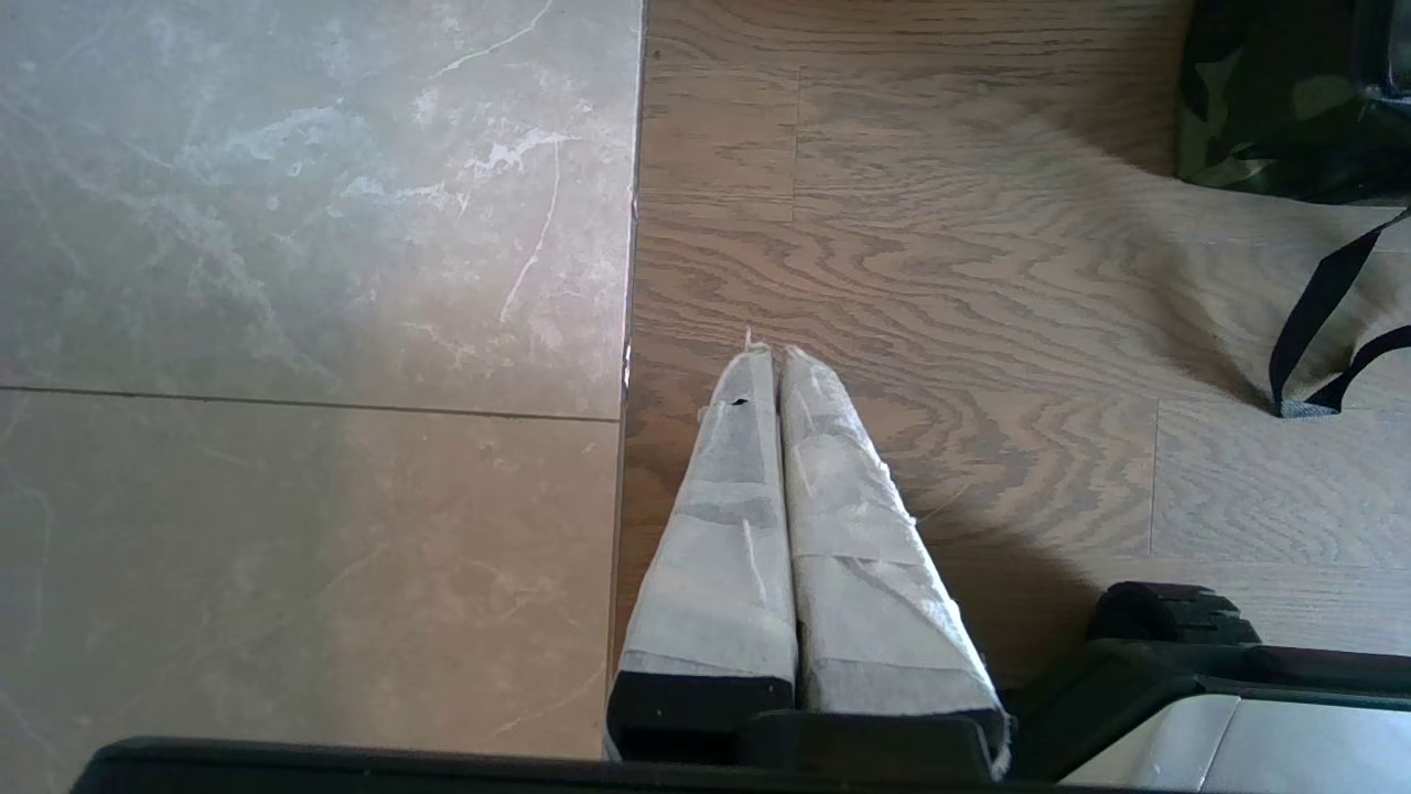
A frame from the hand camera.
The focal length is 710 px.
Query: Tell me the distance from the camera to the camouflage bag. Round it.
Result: 0.45 m
